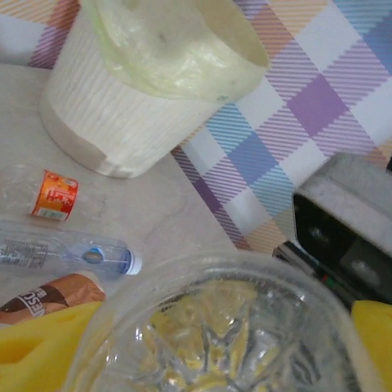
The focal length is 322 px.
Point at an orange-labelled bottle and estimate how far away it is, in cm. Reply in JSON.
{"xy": [45, 192], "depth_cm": 38.7}
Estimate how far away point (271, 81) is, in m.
0.654
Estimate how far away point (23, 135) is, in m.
0.466
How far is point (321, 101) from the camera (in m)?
0.621
